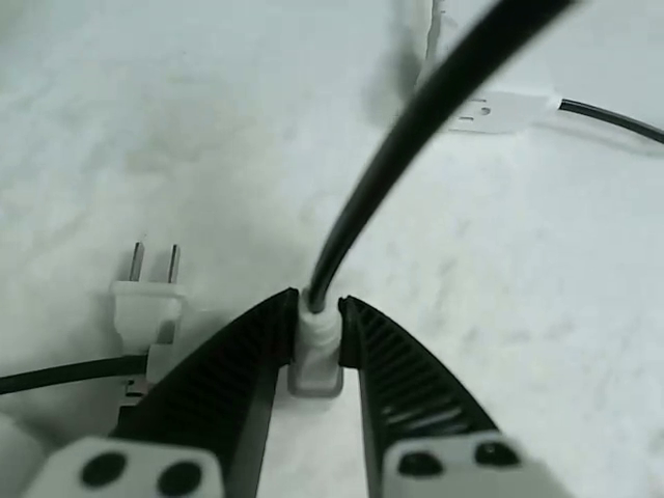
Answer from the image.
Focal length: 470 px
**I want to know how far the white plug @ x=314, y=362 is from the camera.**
About 12.7 centimetres.

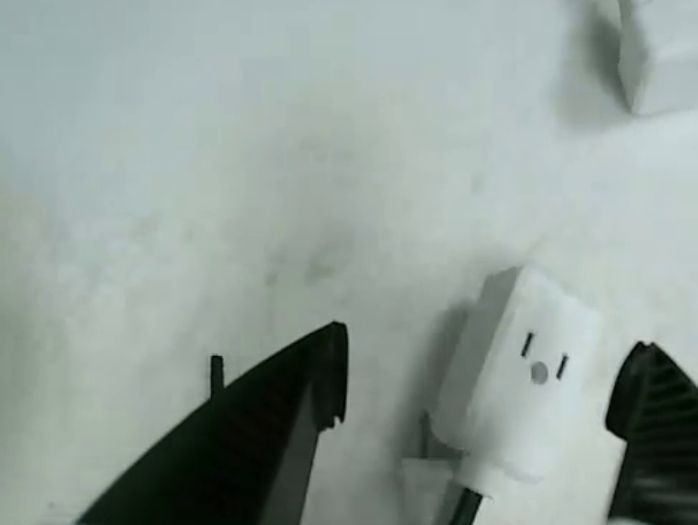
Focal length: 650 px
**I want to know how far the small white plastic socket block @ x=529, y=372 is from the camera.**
About 17.0 centimetres.

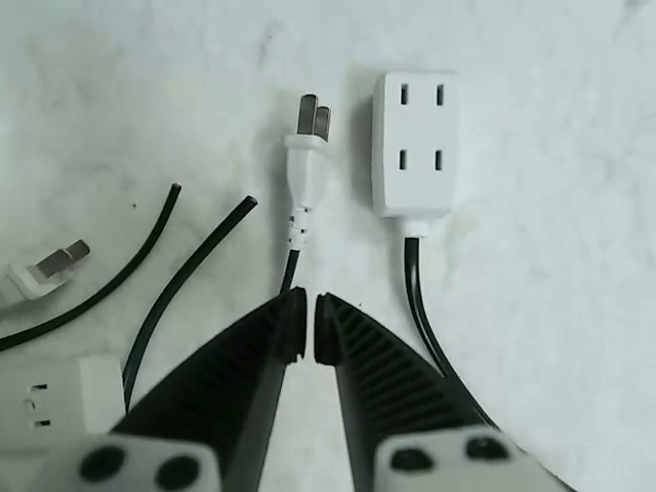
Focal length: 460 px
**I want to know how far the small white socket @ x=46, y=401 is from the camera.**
About 16.1 centimetres.

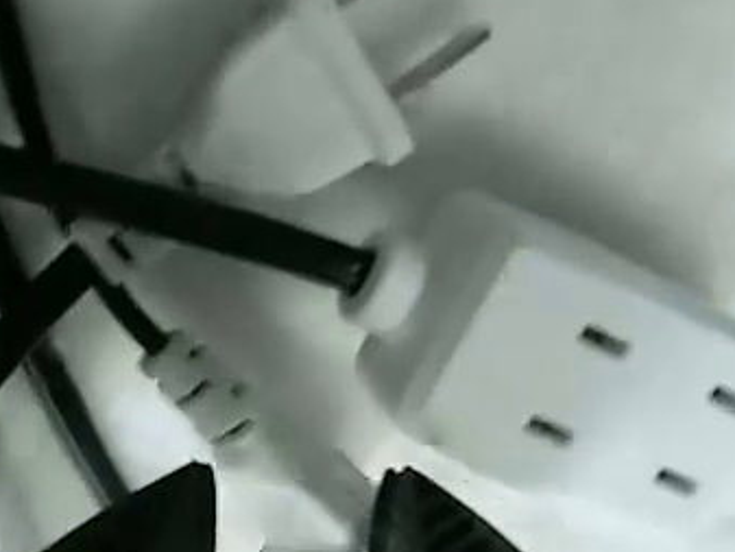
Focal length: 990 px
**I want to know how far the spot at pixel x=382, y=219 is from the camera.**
About 13.4 centimetres.

